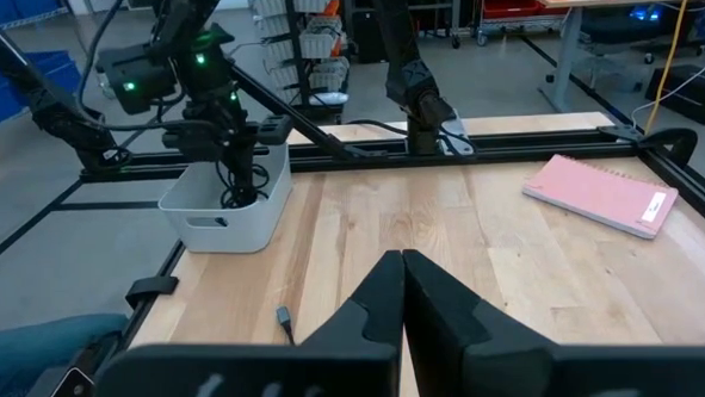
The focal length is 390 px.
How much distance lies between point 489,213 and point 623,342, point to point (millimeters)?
Somewhere around 227 mm.

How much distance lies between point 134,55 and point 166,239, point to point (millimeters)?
Somewhere around 1606 mm.

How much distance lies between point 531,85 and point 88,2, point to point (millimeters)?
Somewhere around 5391 mm.

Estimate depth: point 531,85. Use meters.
It's 3.052 m away.

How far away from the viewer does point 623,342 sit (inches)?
Somewhere near 14.7 in.

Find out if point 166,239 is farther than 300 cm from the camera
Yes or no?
No.

